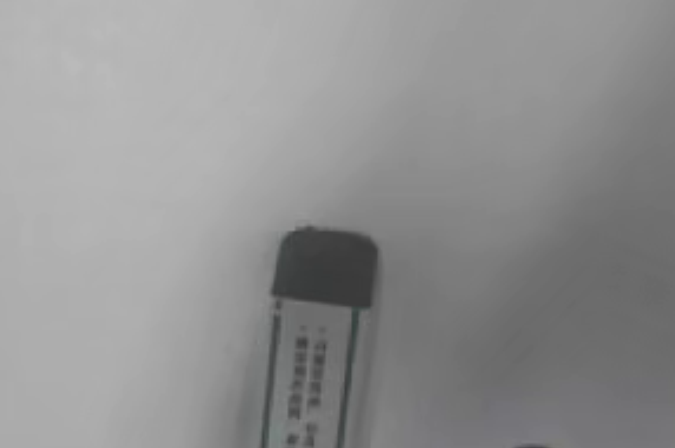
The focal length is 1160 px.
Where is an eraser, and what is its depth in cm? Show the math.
Pixel: (312, 427)
Opposite edges: (261, 428), (357, 440)
Apparent size = √((357 − 261)² + (440 − 428)²) = 97 px
Physical size ≈ 1.5 cm
Depth = focal length × physical size / apparent size = 1160 × 1.5 / 97 = 17.9 cm
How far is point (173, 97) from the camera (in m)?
0.18
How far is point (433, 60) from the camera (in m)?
0.17
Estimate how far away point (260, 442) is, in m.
0.18
